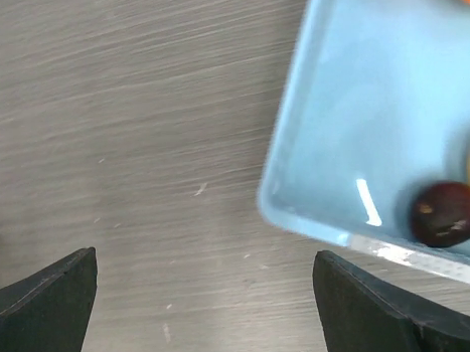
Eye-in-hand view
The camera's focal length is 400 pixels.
Seen from the wrist camera, should the robot steer its gripper right or left to retreat from the dark purple fruit at pixel [446, 213]?
Left

Suppose the picture is rotated 180 degrees. Which side of the gripper would the dark purple fruit at pixel [446, 213] then be on, left or right?
Left

To move the light blue basket at pixel [335, 136] to the centre of the picture, should it be slid left or right?
Left

